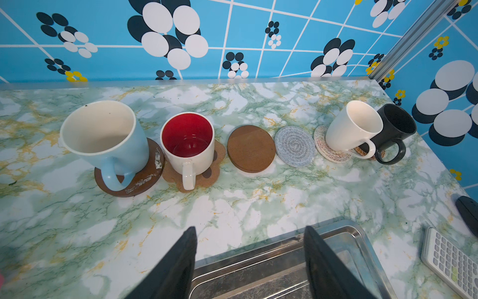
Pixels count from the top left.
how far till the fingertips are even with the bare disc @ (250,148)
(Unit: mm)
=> 266
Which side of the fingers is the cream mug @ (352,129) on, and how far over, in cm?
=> 21.2 right
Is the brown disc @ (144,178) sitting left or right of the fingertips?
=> left
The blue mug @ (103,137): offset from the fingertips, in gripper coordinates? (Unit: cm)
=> 23.5 left / 3.1 down / 18.4 forward
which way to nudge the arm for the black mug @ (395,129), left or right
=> right
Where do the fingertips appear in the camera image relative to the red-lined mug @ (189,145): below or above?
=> below
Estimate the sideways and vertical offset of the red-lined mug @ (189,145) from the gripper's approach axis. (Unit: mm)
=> 119 left / 77 down
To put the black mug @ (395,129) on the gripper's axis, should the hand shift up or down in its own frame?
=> down
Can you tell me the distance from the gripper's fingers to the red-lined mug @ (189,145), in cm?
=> 28.2
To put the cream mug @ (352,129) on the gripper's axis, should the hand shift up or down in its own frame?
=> down
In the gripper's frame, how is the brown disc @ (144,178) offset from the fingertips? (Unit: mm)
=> 189 left / 111 down / 184 forward
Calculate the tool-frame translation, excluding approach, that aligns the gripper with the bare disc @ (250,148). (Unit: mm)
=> 9 right / 98 down
